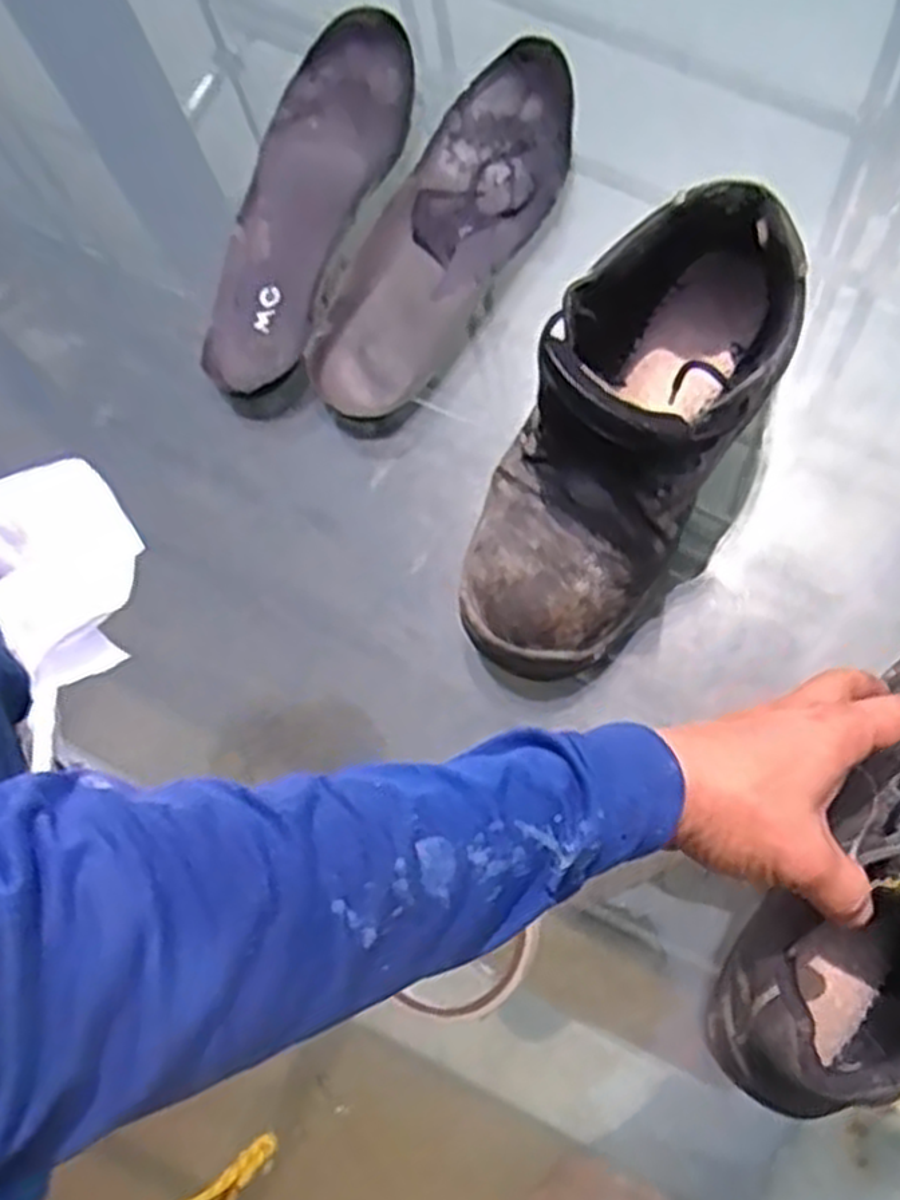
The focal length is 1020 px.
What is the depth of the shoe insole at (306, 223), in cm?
62.0
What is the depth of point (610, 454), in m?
0.478
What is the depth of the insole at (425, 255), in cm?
60.6
